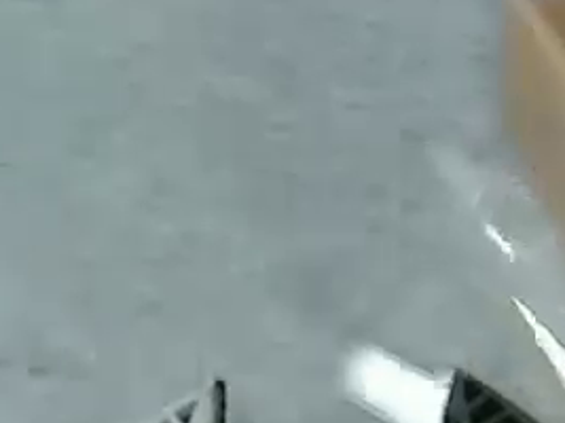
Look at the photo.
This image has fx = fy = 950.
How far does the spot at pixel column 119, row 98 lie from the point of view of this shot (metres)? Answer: 0.318 metres or so.
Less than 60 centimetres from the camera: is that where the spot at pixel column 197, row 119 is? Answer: yes
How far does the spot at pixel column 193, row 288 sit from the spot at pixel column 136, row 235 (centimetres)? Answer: My estimate is 2.6 centimetres.
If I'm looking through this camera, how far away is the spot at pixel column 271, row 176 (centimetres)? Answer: Looks like 29.2 centimetres.
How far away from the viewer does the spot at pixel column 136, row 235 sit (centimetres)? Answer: The camera is 28.0 centimetres from the spot at pixel column 136, row 235.
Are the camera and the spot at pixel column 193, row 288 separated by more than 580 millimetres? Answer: no
